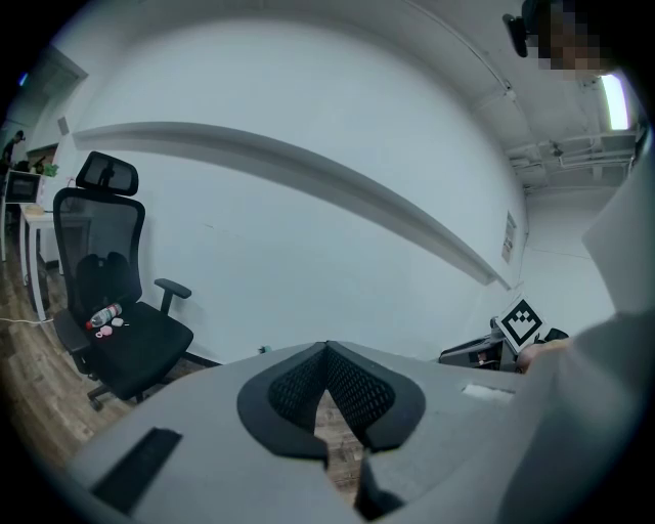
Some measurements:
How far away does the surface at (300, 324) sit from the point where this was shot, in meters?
0.939 m.
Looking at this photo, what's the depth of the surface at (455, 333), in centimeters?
137.1 cm.
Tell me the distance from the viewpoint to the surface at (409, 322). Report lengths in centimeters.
114.8 cm.
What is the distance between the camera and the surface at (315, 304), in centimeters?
93.9 cm.
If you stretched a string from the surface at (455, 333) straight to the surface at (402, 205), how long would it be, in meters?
1.602 m.
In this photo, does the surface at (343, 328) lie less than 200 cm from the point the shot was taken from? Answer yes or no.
Yes.
